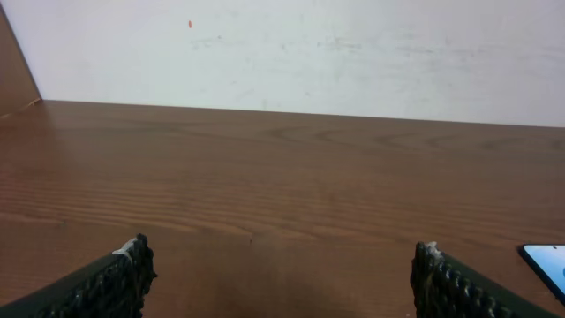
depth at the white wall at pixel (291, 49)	56 centimetres
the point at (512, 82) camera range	57 centimetres
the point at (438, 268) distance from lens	9 centimetres
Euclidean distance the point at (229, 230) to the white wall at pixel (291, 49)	38 centimetres
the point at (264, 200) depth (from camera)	37 centimetres
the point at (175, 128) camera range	54 centimetres
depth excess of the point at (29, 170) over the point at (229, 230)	8 centimetres
